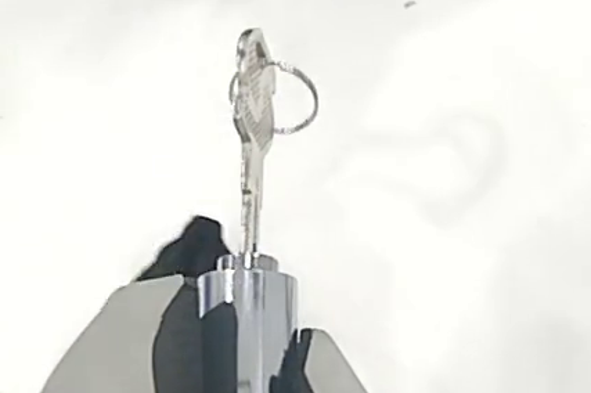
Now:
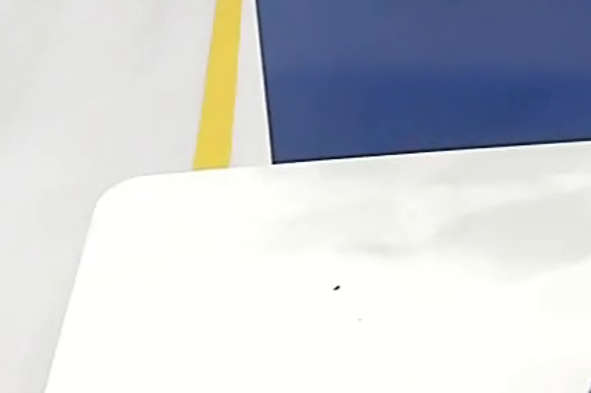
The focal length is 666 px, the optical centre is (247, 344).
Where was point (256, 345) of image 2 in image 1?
out of view
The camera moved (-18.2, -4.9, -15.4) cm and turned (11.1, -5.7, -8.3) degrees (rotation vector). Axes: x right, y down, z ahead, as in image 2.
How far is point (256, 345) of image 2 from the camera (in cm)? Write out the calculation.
In image 1: out of view, so can't triangulate
Depth by eye ≈ 54.8 cm
